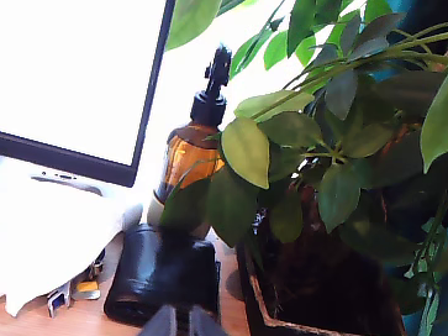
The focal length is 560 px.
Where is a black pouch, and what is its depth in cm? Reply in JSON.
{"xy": [167, 267], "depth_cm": 49.4}
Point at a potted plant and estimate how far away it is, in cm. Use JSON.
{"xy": [405, 152], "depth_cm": 35.2}
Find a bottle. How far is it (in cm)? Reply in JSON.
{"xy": [194, 159], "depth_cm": 50.9}
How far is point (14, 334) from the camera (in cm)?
42.5
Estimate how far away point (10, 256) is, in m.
0.457
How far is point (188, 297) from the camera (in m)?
0.469
